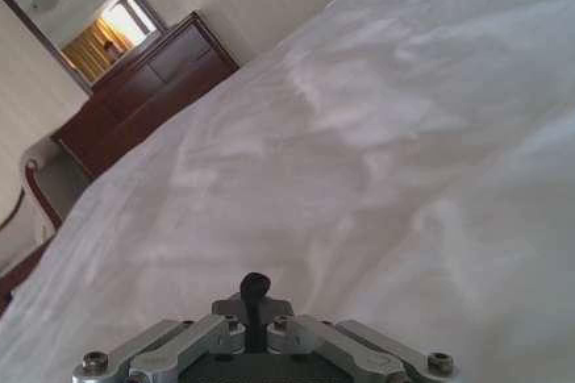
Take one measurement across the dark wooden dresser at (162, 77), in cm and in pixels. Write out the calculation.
Physical size ~ 113.9 cm
Opposite edges: (67, 150), (215, 37)
Size in the image = sqrt((215 - 67)**2 + (150 - 37)**2) = 186 px
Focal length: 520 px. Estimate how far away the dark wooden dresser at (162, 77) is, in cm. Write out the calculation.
Distance = focal length * physical size / size in the image = 520 * 113.9 / 186 = 318.4 cm
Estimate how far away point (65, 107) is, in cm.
356.0
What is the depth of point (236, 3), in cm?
333.8
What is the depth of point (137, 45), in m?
3.40
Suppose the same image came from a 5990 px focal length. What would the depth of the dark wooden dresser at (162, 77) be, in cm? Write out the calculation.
Distance = focal length * physical size / size in the image = 5990 * 113.9 / 186 = 3668.1 cm
